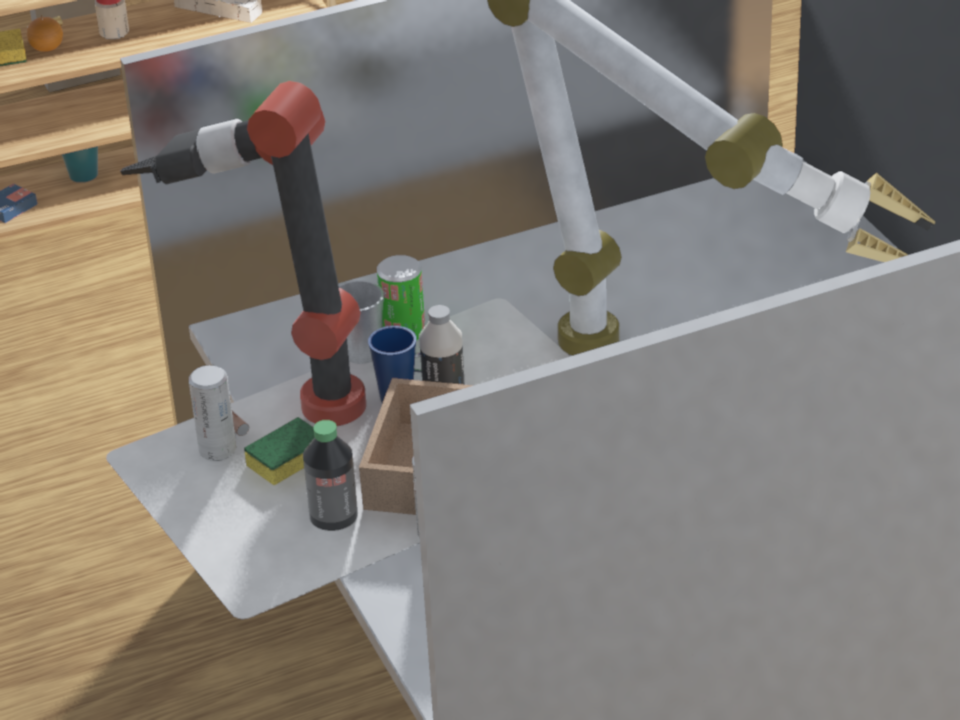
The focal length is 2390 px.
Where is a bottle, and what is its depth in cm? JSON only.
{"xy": [441, 348], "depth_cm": 338.3}
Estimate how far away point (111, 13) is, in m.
4.858
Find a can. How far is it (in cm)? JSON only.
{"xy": [212, 413], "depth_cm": 330.5}
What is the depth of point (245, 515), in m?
3.264
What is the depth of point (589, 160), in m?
3.948
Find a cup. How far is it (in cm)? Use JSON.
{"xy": [392, 356], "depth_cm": 337.5}
